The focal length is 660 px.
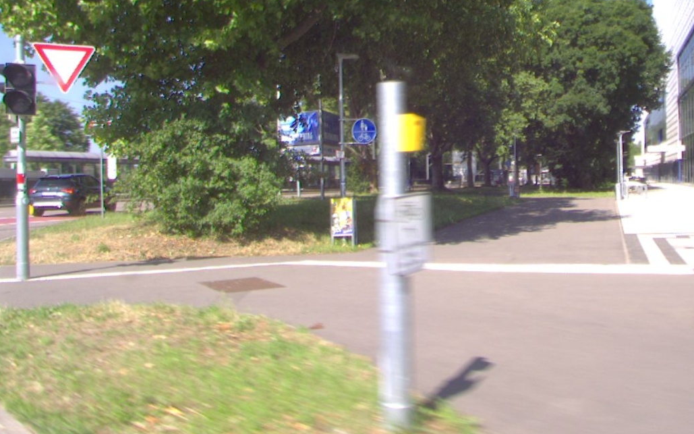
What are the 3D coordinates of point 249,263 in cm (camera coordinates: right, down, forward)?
(-169, 79, 1239)

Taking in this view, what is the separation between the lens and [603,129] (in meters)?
54.8

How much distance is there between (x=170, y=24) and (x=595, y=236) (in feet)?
36.3

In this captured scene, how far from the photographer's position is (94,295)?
29.6ft

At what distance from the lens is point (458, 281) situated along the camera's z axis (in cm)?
970

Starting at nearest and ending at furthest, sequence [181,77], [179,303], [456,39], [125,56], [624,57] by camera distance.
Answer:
[179,303]
[125,56]
[181,77]
[456,39]
[624,57]

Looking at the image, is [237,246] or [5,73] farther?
[237,246]

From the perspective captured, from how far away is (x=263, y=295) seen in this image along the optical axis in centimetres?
881

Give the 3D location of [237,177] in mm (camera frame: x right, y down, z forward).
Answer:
(-2460, -886, 15958)

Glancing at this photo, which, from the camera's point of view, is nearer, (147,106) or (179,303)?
(179,303)

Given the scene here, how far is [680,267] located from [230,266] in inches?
301

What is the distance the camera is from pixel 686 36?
64360 mm

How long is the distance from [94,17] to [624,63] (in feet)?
151

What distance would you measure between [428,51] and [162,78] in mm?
17090

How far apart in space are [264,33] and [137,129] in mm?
4295

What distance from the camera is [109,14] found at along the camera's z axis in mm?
14055

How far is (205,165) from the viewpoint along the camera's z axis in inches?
591

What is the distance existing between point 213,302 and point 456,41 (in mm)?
25016

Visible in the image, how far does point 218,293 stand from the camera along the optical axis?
29.8 feet

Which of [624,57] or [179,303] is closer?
[179,303]

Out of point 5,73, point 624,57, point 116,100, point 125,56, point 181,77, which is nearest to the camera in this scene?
point 5,73

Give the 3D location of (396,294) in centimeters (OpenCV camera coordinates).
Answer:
(65, 96, 864)

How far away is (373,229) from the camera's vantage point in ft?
67.4
